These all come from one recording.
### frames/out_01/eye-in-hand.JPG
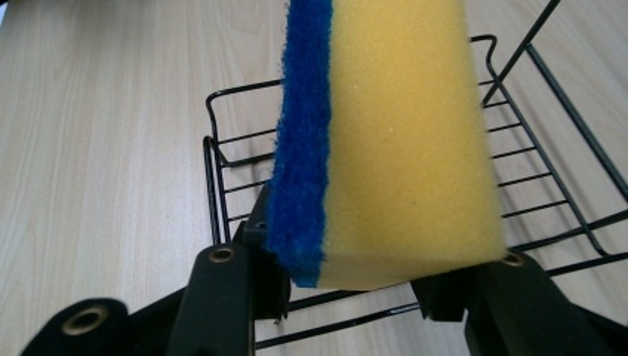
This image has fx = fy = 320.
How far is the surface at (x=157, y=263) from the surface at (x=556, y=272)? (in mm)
232 mm

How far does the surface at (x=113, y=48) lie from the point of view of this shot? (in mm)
304 mm

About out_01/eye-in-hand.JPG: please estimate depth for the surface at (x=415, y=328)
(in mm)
187 mm

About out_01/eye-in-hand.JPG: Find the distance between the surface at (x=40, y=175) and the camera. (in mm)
249 mm

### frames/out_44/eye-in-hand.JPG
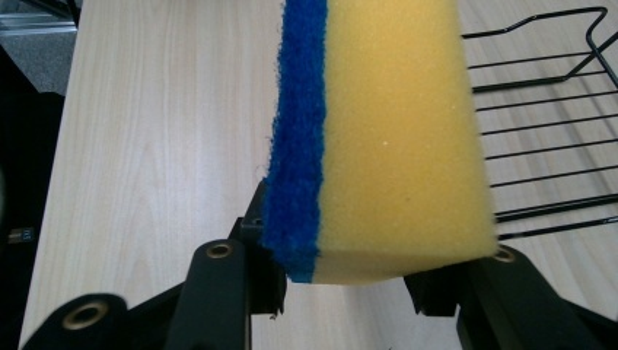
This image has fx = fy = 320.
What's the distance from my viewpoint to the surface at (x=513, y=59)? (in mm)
270 mm

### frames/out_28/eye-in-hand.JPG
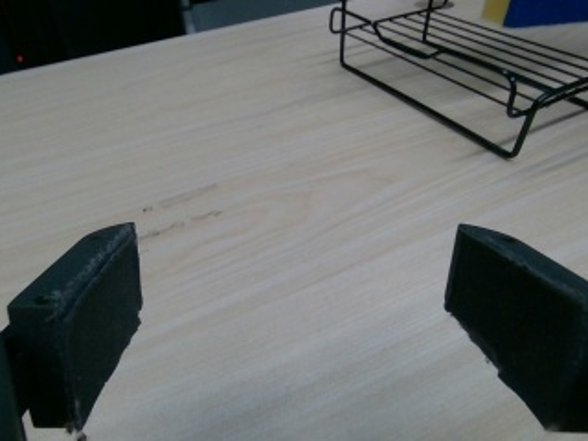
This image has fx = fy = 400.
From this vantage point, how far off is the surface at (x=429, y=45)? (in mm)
431 mm

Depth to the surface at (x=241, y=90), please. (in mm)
373 mm

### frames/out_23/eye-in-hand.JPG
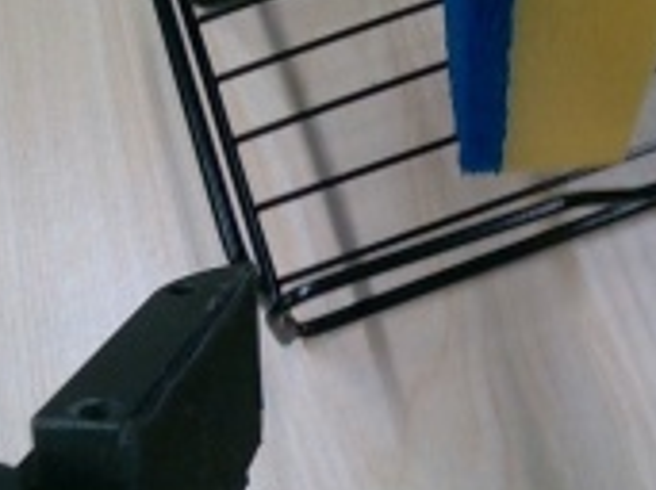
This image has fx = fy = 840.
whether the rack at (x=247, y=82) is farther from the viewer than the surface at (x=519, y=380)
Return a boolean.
true

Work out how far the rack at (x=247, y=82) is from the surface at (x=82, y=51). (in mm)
53 mm

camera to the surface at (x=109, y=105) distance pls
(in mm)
243 mm

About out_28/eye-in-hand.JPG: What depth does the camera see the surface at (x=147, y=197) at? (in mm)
263 mm

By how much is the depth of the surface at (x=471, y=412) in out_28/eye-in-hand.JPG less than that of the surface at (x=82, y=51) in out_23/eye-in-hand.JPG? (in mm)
90 mm

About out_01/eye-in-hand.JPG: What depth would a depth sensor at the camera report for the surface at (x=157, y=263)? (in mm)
214 mm

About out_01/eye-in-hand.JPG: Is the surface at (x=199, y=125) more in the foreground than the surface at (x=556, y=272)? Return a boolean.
false

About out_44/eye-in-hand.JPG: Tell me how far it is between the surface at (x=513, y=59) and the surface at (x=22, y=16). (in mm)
1703 mm

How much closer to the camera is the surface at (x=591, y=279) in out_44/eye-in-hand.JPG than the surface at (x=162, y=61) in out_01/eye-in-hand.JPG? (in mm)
87 mm

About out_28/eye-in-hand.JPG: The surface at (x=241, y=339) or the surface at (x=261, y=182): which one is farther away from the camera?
the surface at (x=261, y=182)

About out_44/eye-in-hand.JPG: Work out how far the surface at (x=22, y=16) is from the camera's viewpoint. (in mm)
1240 mm

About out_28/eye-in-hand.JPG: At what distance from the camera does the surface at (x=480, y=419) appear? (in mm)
161 mm

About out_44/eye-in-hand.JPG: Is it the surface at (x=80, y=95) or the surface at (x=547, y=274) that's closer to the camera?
the surface at (x=547, y=274)

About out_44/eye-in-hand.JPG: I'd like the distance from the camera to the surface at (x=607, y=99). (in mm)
253 mm

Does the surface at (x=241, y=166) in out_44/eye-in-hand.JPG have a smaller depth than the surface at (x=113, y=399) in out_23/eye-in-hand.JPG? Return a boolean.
false

